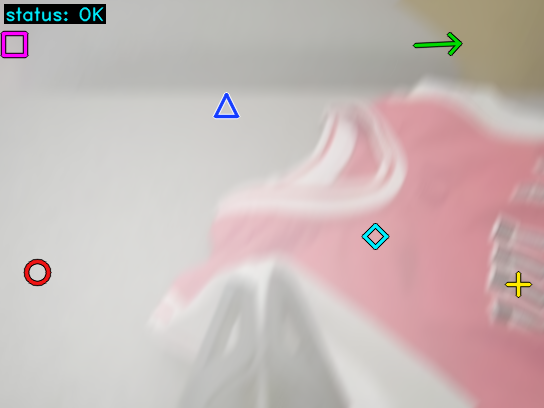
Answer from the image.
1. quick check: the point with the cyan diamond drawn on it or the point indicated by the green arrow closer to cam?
point with the cyan diamond drawn on it
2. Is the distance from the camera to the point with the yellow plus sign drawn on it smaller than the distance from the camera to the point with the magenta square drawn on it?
Yes.
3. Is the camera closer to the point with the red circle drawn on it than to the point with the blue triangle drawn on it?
Yes.
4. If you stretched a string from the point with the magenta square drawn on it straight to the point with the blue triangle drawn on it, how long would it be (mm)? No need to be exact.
1141
